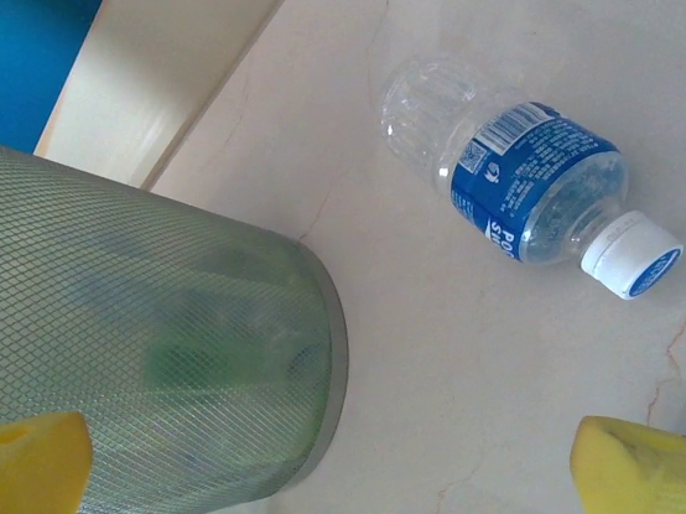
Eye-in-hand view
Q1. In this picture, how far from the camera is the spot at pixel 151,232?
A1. Roughly 26.8 cm.

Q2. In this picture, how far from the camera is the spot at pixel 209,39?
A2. Roughly 51.5 cm.

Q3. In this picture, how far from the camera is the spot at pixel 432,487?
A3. Roughly 27.8 cm.

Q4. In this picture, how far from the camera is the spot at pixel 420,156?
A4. Roughly 25.9 cm.

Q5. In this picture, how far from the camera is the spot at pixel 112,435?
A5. Roughly 21.2 cm.

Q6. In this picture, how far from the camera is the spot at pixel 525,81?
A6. Roughly 27.8 cm.

